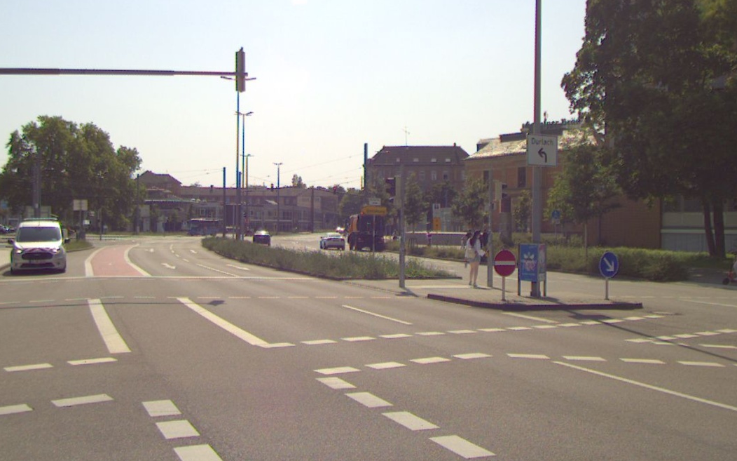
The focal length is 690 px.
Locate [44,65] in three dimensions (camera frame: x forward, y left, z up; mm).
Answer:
(16505, 8099, 3949)

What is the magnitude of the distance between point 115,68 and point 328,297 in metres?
8.16

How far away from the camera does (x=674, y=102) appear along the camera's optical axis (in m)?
32.2

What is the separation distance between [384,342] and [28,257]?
1750 cm

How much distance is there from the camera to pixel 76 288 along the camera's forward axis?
15.0m

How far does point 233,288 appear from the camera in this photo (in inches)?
649

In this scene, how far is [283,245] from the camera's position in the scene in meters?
35.1

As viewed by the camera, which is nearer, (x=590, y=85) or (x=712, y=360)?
(x=712, y=360)

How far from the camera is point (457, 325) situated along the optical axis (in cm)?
1116

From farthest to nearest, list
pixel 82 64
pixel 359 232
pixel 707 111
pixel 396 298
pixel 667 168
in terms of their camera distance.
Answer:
1. pixel 359 232
2. pixel 667 168
3. pixel 707 111
4. pixel 82 64
5. pixel 396 298

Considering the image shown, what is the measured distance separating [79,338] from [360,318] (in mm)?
4632

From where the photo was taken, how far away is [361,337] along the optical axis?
9477mm

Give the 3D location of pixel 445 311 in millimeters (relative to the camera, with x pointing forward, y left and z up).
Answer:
(13133, -1418, -1462)

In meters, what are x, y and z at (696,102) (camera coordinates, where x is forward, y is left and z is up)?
(31.91, -14.31, 5.45)

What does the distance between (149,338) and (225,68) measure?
37.5ft

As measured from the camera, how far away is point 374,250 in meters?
24.7

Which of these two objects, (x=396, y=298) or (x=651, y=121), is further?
(x=651, y=121)

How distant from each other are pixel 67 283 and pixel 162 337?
920cm

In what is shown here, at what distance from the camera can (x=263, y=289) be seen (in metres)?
16.5

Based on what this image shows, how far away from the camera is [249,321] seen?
10573 millimetres

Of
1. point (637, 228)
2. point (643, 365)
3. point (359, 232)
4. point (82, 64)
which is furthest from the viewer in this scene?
point (359, 232)

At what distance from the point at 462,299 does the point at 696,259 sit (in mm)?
24468

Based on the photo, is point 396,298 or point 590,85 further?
point 590,85
